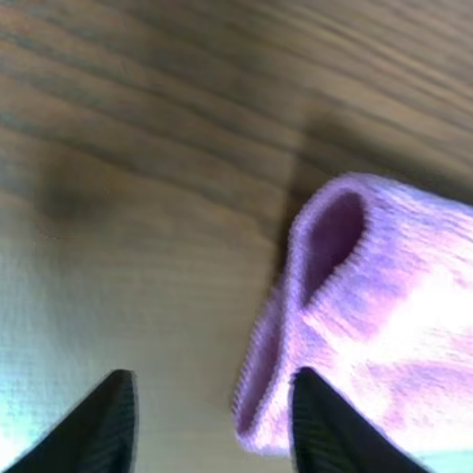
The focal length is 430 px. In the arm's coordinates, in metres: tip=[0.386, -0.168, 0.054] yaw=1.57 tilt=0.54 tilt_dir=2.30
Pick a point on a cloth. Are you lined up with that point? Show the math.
Cloth: pixel (446, 308)
Going straight down, the gripper lands at: (132, 315)
Offset right in the picture ~ 0.129 m
Offset up in the picture ~ -0.004 m
Picture right, in the arm's axes = (cos(yaw), sin(yaw)) = (cos(1.57), sin(1.57)) = (0.001, 1.000)
Picture up, in the arm's axes = (-sin(yaw), cos(yaw)) = (-1.000, 0.001)
Move = offset right * picture right + offset up * picture up = 0.129 * (0.001, 1.000) + (-0.004) * (-1.000, 0.001) = (0.004, 0.129) m
Target = tip + move = (0.386, -0.168) + (0.004, 0.129) = (0.390, -0.039) m
Distance to move = sqrt(0.004**2 + 0.129**2) = 0.129 m
Lined up (within 0.02 m)? 0.129 >= 0.02, so no
